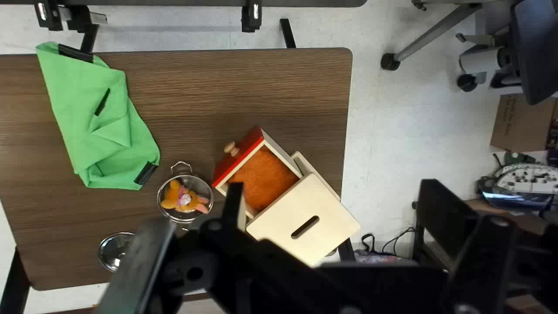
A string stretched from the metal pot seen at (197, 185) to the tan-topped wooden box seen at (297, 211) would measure 19 centimeters.
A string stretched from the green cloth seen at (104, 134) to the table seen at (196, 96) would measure 16 centimeters.
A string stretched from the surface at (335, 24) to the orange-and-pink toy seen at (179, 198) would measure 90 centimeters.
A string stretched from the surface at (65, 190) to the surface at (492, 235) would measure 64 centimeters.
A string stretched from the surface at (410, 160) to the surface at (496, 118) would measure 42 centimeters.
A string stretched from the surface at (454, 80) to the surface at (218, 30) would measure 97 centimeters.
